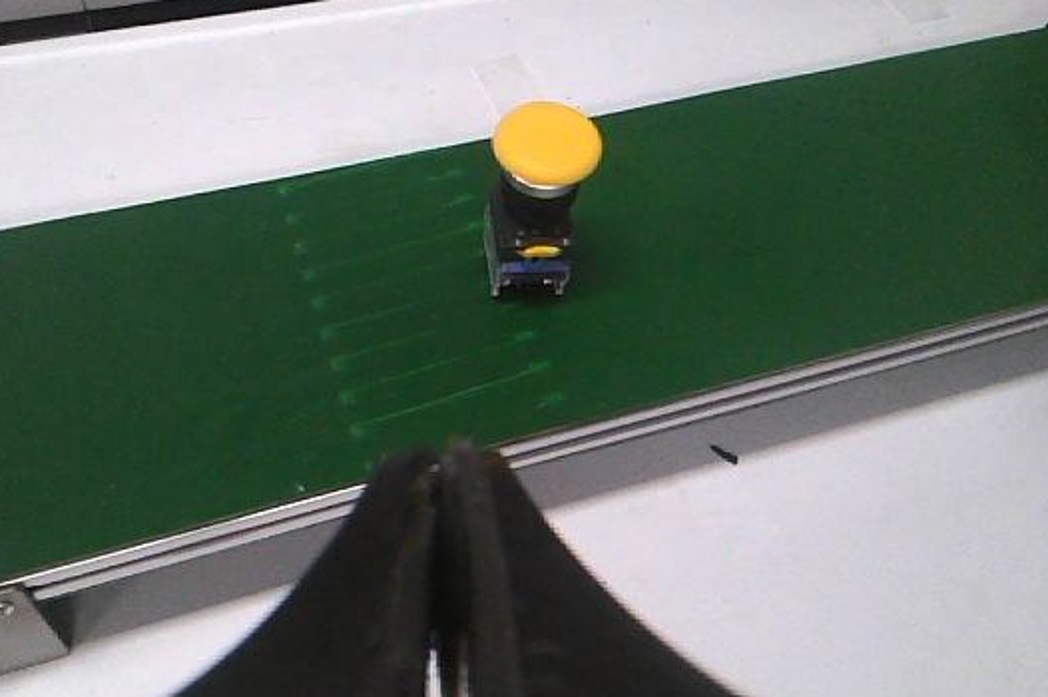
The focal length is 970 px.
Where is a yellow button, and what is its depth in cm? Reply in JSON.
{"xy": [544, 142], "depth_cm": 33.6}
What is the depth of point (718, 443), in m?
0.436
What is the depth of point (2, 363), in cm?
35.9
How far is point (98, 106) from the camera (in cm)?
53.5
